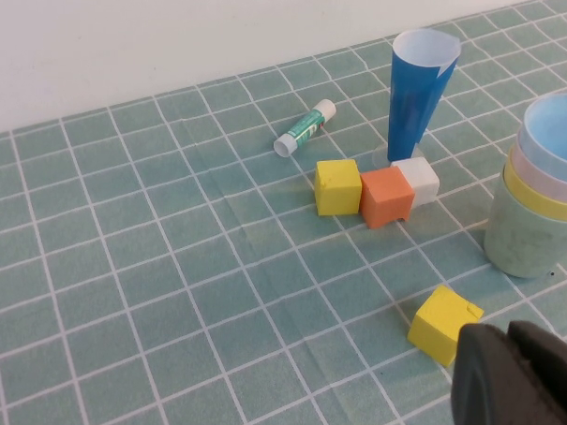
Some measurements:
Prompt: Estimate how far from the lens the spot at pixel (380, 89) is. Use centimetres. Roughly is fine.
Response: 65 centimetres from the camera.

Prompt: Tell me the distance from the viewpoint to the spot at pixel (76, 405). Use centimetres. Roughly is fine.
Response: Approximately 40 centimetres.

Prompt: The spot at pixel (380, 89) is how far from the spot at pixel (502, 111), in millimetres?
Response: They're about 133 millimetres apart.

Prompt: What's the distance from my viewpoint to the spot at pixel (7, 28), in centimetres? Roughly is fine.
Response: Close to 54 centimetres.

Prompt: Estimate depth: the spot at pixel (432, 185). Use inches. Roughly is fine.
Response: 20 inches.

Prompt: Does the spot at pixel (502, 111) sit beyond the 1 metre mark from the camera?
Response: no

